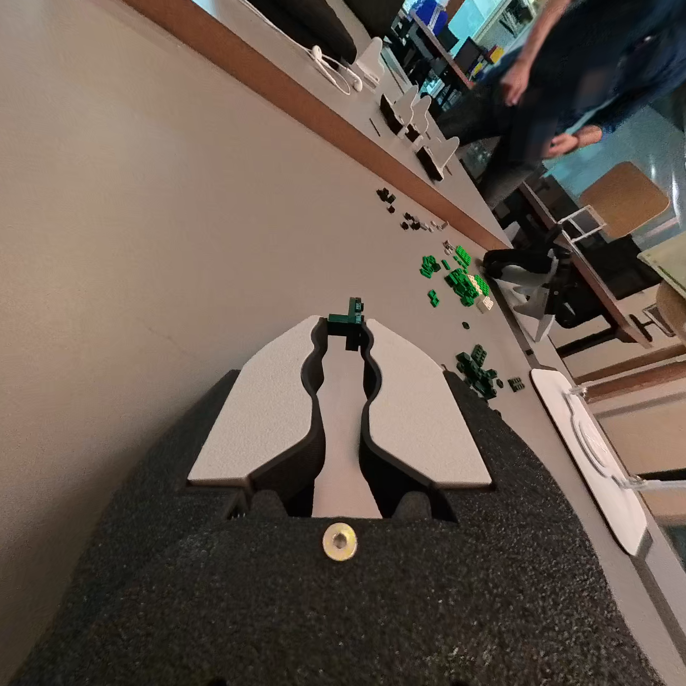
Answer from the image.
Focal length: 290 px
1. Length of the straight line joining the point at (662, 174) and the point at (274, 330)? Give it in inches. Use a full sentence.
The distance separating the point at (662, 174) and the point at (274, 330) is roughly 184.0 in.
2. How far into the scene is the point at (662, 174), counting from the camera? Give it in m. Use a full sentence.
The distance between the lens and the point at (662, 174) is 2.964 m.
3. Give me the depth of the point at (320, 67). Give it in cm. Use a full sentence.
The point at (320, 67) is at a depth of 36.8 cm.
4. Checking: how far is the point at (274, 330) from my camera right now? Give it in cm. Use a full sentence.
Looking through the camera, the point at (274, 330) is about 17.1 cm away.
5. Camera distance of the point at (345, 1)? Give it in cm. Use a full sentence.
Seen from the camera, the point at (345, 1) lies at a depth of 91.2 cm.
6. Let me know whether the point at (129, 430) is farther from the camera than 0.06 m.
Yep
